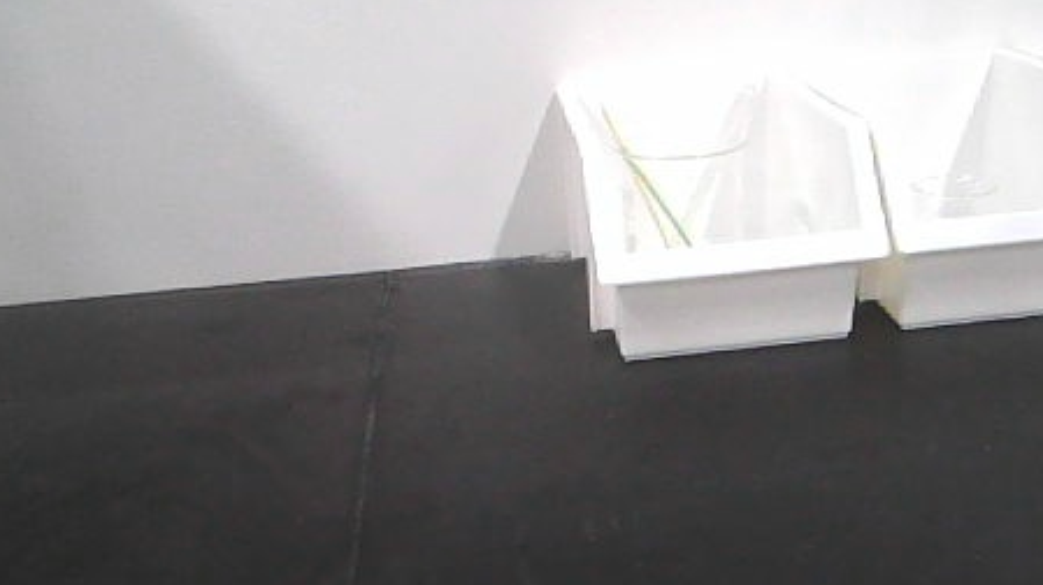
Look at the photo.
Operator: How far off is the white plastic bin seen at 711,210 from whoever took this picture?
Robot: 31.8 in
